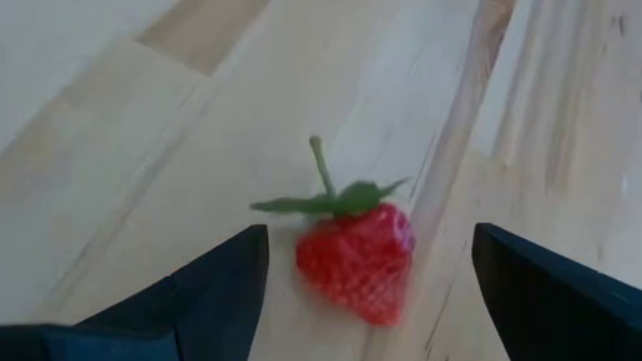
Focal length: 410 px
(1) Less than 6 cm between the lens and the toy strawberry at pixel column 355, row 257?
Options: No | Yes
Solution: No
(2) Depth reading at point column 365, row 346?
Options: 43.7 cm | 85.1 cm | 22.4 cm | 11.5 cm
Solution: 11.5 cm
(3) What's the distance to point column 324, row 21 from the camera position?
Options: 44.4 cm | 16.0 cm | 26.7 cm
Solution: 16.0 cm
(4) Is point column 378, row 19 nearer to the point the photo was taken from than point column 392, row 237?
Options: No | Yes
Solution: No
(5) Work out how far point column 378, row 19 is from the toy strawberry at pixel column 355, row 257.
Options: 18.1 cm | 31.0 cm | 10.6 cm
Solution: 10.6 cm
